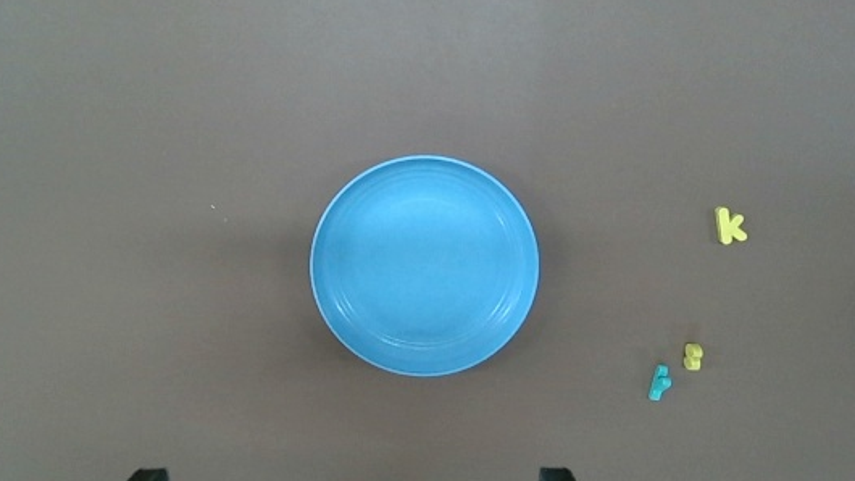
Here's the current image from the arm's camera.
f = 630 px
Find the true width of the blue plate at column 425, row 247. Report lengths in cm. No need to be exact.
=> About 20 centimetres
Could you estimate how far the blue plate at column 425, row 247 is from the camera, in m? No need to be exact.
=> About 0.56 metres
